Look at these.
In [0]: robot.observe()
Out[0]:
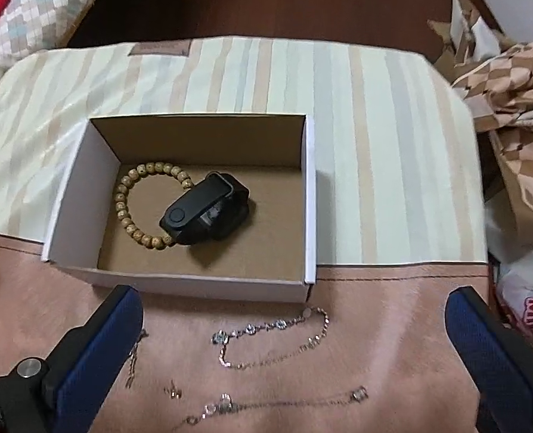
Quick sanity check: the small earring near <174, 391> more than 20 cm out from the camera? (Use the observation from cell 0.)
Yes

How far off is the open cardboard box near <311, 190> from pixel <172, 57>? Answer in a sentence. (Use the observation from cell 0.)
Going straight from pixel <172, 57> to the open cardboard box near <311, 190> covers 25.4 cm.

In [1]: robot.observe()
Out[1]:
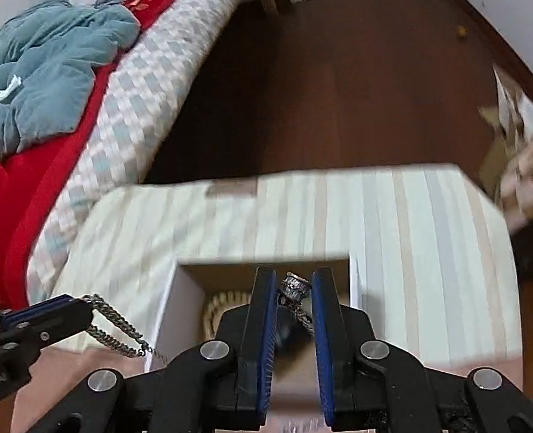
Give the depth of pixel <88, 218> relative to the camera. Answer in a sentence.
The distance from the camera to pixel <88, 218> is 55.5 cm.

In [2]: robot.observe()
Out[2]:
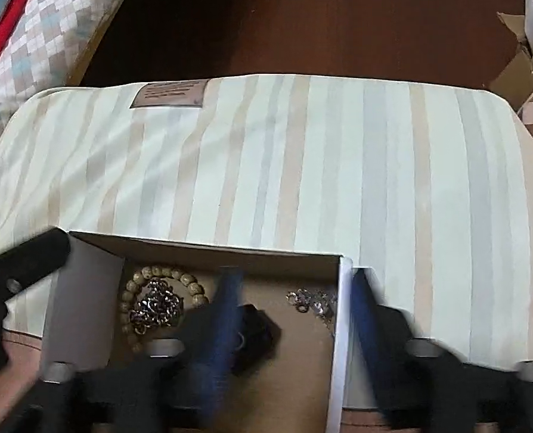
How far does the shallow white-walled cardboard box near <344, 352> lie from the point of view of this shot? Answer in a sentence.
Looking through the camera, the shallow white-walled cardboard box near <344, 352> is about 15.8 cm away.

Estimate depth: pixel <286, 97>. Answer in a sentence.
Pixel <286, 97> lies at roughly 29.0 cm from the camera.

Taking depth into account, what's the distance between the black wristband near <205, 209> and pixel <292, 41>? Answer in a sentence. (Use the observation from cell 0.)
Pixel <292, 41> lies at a distance from the black wristband near <205, 209> of about 23.6 cm.

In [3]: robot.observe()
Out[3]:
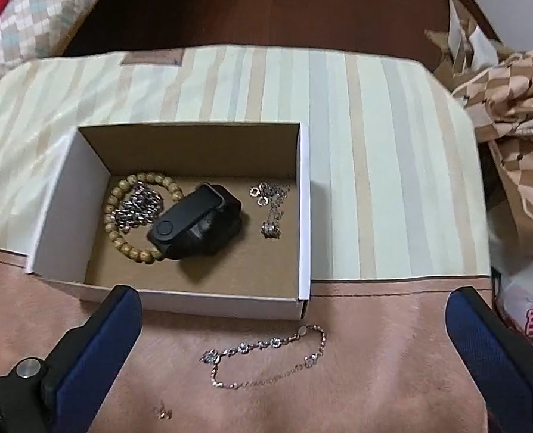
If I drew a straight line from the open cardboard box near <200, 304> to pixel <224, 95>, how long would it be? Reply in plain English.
Straight-line distance, the open cardboard box near <200, 304> to pixel <224, 95>: 21.3 cm.

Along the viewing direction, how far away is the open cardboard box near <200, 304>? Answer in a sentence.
Along the camera's viewing axis, the open cardboard box near <200, 304> is 21.5 cm out.

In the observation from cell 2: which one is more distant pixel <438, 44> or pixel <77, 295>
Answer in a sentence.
Depth comparison of pixel <438, 44> and pixel <77, 295>: the farther is pixel <438, 44>.

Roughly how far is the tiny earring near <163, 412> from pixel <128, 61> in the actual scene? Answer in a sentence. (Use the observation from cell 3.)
Going straight from the tiny earring near <163, 412> to pixel <128, 61> covers 35.1 cm.

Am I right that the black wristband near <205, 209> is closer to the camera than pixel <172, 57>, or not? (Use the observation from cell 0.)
Yes

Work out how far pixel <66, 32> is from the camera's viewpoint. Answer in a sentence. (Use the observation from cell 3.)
Along the camera's viewing axis, pixel <66, 32> is 51.1 cm out.

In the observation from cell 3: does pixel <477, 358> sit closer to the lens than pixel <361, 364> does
Yes

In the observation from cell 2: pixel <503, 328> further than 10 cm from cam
Yes

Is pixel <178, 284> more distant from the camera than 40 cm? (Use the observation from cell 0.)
No

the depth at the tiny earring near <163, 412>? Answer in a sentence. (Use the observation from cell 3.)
The estimated depth of the tiny earring near <163, 412> from the camera is 22.9 cm.

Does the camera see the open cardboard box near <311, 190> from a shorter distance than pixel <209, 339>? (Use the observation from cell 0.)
Yes

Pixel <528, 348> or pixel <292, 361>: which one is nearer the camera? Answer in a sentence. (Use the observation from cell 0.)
In the depth comparison of pixel <528, 348> and pixel <292, 361>, the closer one is pixel <528, 348>.

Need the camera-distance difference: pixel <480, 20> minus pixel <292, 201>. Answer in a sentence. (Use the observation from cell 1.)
The distance from the camera to pixel <480, 20> exceeds that to pixel <292, 201> by 86.1 cm.

